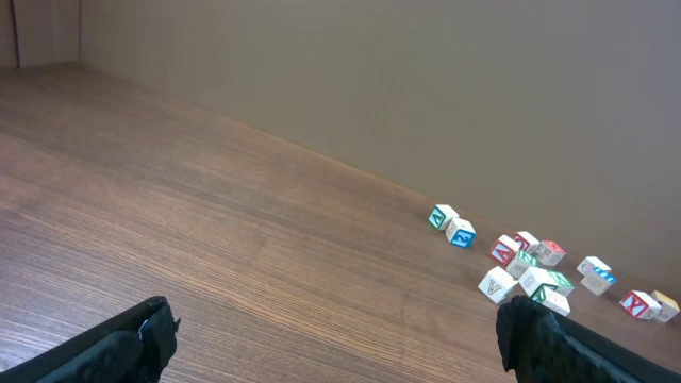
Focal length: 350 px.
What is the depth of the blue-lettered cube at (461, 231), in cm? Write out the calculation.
True size ≈ 4.2 cm
Endpoints: (454, 245), (467, 220)
Size in the image = √((467 − 454)² + (245 − 220)²) = 28 px
Distance = focal length × true size ÷ size in the image = 350 × 4.2 ÷ 28 = 52.5 cm
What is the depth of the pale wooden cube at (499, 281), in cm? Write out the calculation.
True size ≈ 3.8 cm
Endpoints: (487, 295), (507, 273)
Size in the image = √((507 − 487)² + (295 − 273)²) = 30 px
Distance = focal length × true size ÷ size in the image = 350 × 3.8 ÷ 30 = 44.3 cm
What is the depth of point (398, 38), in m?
0.536
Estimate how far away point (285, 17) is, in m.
0.548
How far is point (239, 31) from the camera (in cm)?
56.8
